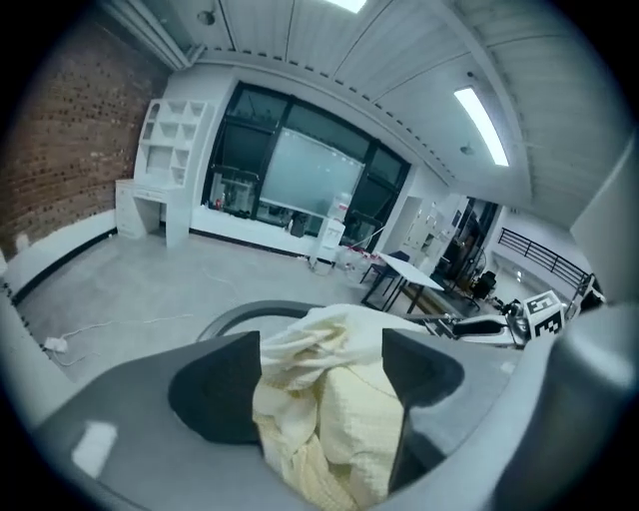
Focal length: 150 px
Q: Give me the depth of the surface at (x=312, y=214). Use a full sentence.
A: The surface at (x=312, y=214) has a depth from the camera of 9.0 feet.
Q: From the surface at (x=280, y=150), how far is the surface at (x=458, y=223)? Use a full sentence.
A: The 3D distance between the surface at (x=280, y=150) and the surface at (x=458, y=223) comes to 16.0 feet.
Q: Camera distance of the surface at (x=458, y=223)? Use a full sentence.
A: The camera is separated from the surface at (x=458, y=223) by 11.2 feet.
Q: The surface at (x=354, y=276) to the surface at (x=312, y=214), how far? Use a full sentence.
A: In the real scene, the surface at (x=354, y=276) and the surface at (x=312, y=214) are separated by 4.6 feet, point to point.
Q: I want to know how far the surface at (x=416, y=178) is from the camera. Use a full sentence.
A: The depth of the surface at (x=416, y=178) is 8.4 feet.
Q: is the surface at (x=459, y=289) further away than 7 feet from cam
True or false?
A: True
Q: I'd like the distance from the camera to the surface at (x=354, y=276). Use a full sentence.
A: Looking through the camera, the surface at (x=354, y=276) is about 8.5 feet away.
Q: What's the distance from my viewpoint to the surface at (x=280, y=150)? Use a full sentence.
A: Relative to the camera, the surface at (x=280, y=150) sits at a depth of 7.0 feet.
